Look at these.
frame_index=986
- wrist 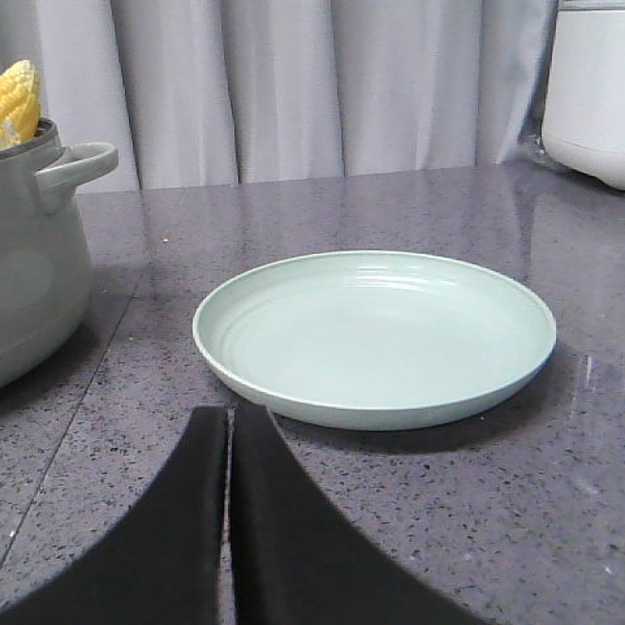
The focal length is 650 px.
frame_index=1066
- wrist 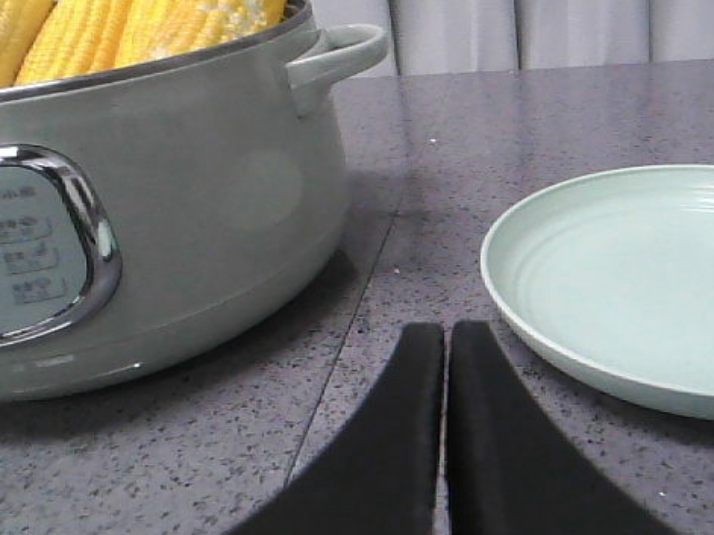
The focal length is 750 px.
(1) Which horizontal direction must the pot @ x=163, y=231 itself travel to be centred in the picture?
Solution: right
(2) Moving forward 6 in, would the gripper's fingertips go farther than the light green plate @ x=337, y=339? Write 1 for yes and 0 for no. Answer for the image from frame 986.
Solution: 0
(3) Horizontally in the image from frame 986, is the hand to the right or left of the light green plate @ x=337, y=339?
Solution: left
